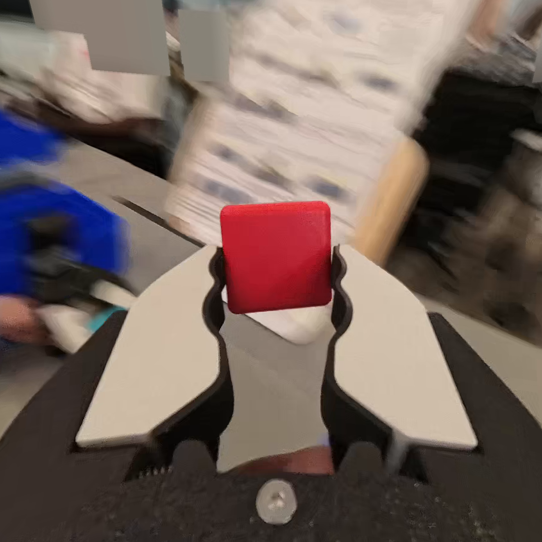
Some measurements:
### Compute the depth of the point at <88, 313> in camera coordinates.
39.8 cm

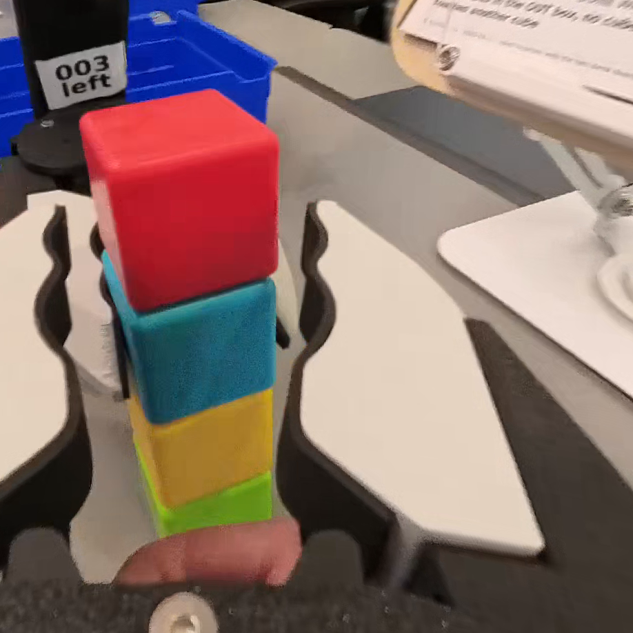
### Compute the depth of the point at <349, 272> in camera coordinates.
10.5 cm

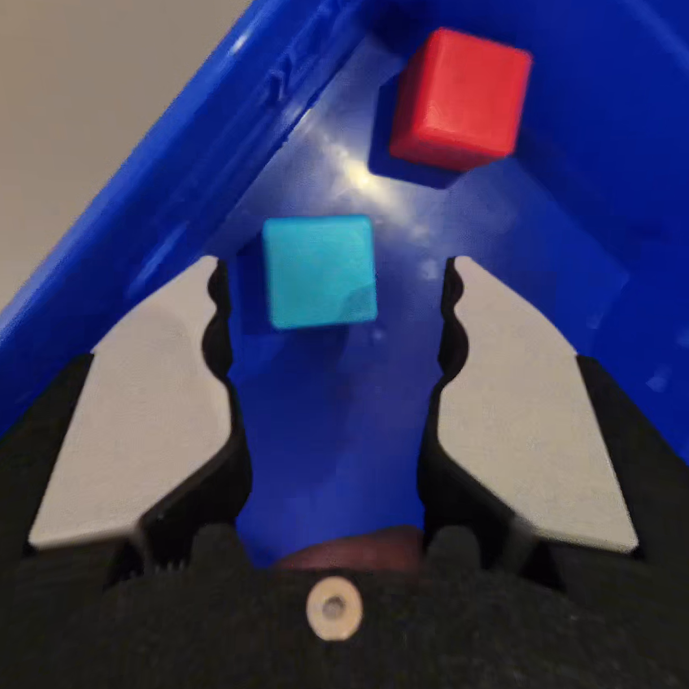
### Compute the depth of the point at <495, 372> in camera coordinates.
8.7 cm

